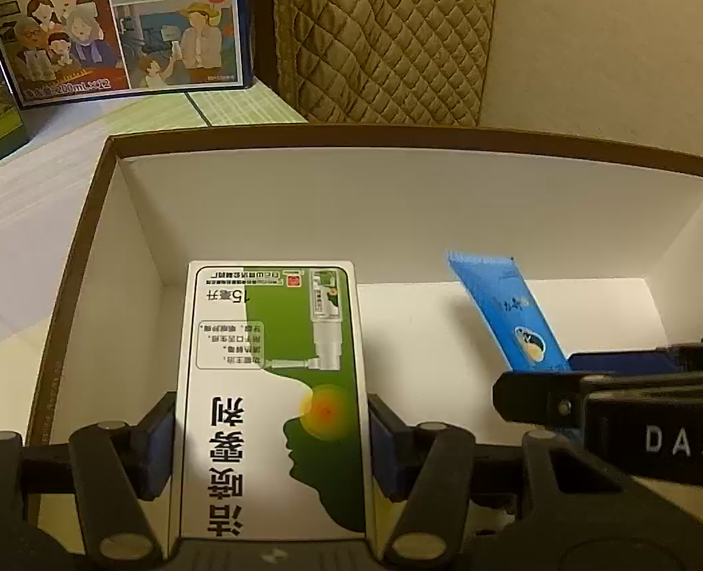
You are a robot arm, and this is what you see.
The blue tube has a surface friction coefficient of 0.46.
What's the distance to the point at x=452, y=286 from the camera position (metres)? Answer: 0.308 metres
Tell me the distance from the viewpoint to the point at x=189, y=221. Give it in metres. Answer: 0.242 metres
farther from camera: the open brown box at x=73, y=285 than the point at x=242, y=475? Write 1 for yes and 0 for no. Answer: 1
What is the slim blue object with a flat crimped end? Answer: It is a blue squeeze tube.
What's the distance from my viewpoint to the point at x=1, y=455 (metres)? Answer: 0.073 metres
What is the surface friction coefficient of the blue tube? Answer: 0.46
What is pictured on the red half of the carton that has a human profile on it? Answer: The half of the carton with the human profile is green, not red, and it shows a spray bottle and a dark head silhouette with a glowing orange spot.
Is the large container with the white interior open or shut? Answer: Open at the top
